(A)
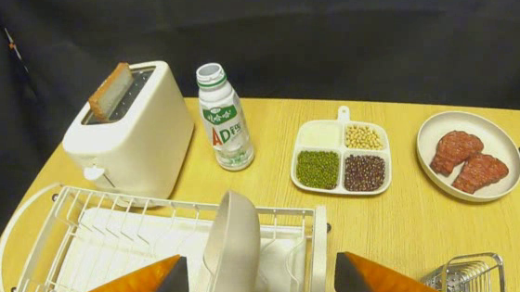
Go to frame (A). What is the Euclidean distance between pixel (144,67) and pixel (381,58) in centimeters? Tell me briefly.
roughly 48 cm
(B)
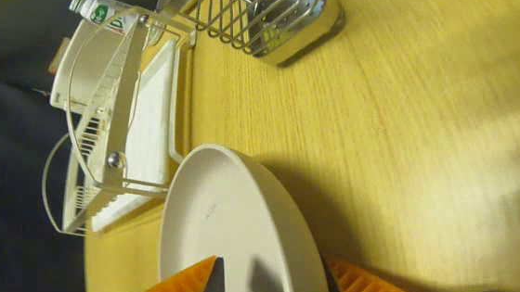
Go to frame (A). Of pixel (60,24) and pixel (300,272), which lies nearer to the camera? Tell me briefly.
Pixel (300,272).
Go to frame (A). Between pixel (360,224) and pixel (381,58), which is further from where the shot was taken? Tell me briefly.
Pixel (381,58) is deeper.
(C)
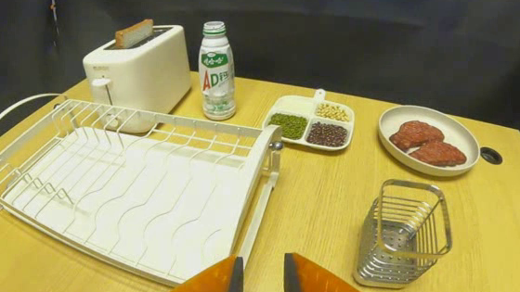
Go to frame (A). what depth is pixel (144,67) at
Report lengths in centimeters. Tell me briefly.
It's 49 cm away.
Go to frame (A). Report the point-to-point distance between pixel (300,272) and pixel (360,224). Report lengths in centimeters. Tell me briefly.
About 12 cm, straight-line.
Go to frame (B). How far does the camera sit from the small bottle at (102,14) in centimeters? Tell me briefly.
Its depth is about 44 cm.
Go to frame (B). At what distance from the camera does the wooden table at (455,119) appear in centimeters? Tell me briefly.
11 cm from the camera.
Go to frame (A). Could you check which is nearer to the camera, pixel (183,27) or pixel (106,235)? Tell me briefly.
pixel (106,235)
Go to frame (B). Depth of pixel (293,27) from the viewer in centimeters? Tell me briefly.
Estimated at 18 cm.
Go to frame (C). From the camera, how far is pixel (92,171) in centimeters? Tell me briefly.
Approximately 42 cm.
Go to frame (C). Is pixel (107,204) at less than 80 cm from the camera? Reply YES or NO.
YES
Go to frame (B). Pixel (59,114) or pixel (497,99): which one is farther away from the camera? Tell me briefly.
I'd go with pixel (59,114).
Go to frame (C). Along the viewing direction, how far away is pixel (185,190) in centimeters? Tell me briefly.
Looks like 40 cm.
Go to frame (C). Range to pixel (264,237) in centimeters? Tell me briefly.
It's roughly 35 cm from the lens.
